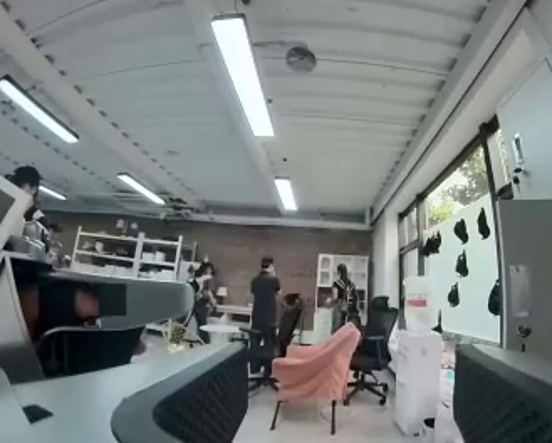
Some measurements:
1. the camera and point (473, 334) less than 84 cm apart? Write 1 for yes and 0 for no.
0
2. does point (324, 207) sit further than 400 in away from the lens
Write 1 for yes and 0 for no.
0
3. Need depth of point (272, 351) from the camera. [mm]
2673 mm
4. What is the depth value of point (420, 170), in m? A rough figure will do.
2.59 m
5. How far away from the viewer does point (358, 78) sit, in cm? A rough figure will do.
191 cm
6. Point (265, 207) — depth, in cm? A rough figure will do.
538 cm
